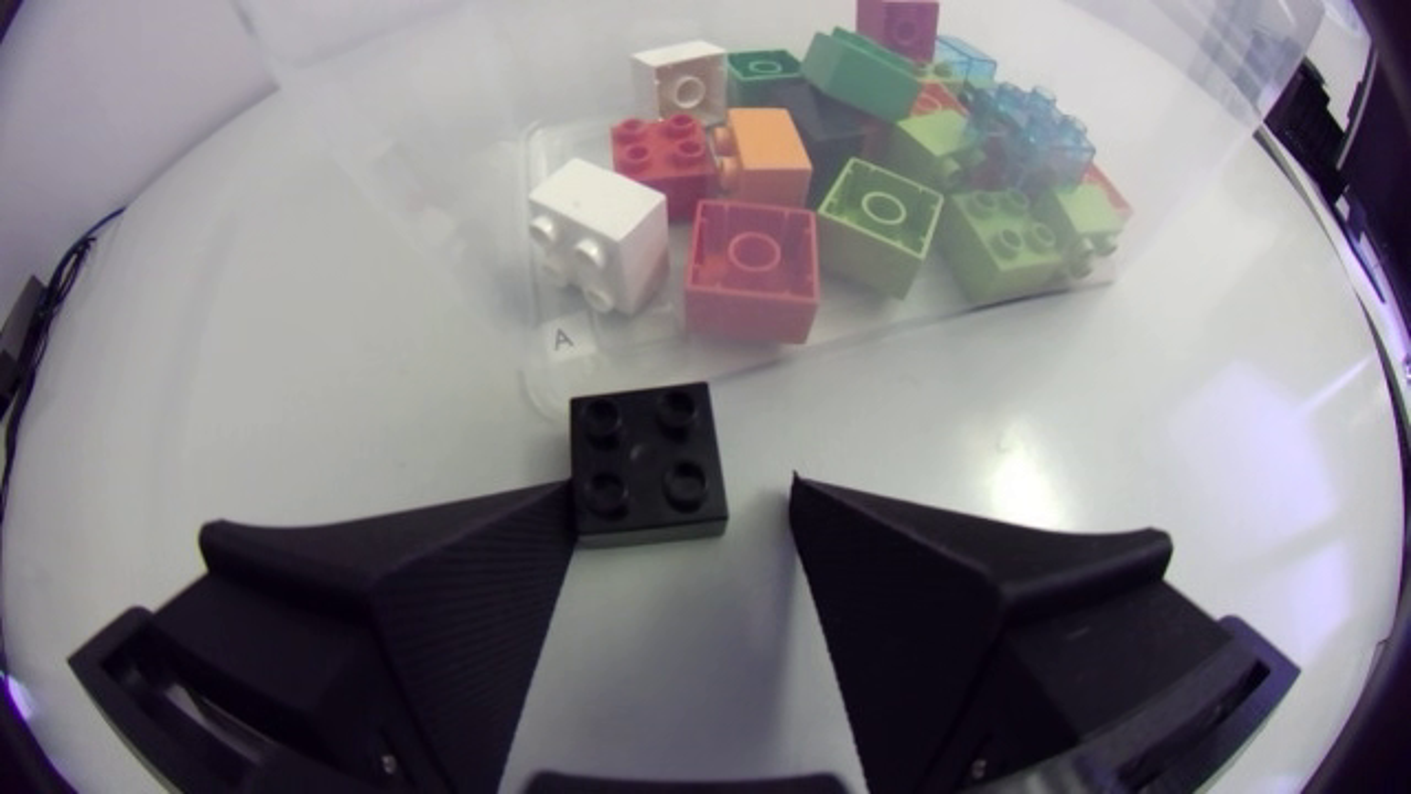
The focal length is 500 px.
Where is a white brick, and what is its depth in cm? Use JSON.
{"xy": [598, 228], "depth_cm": 11.3}
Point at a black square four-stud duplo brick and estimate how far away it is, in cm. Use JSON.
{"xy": [651, 462], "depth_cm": 10.3}
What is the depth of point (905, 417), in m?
0.124
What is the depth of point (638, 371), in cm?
13.4
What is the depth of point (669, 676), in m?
0.095
